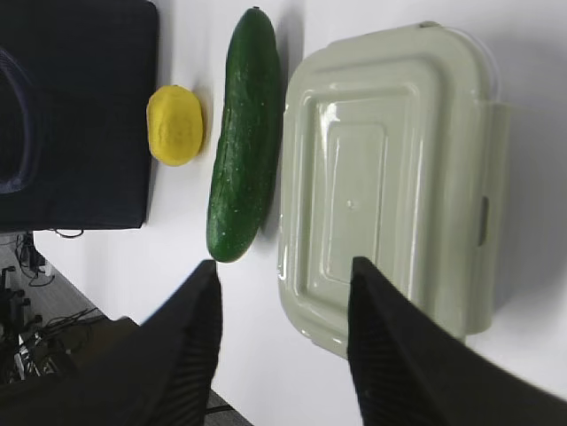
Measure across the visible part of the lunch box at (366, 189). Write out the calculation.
Real size ≈ 10.2 cm
Edge pixels: (281, 187), (506, 193)
Size in the image = √((506 - 281)² + (193 - 187)²) = 225 px
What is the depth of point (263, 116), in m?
0.285
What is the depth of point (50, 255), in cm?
79.0
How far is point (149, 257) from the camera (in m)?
0.477
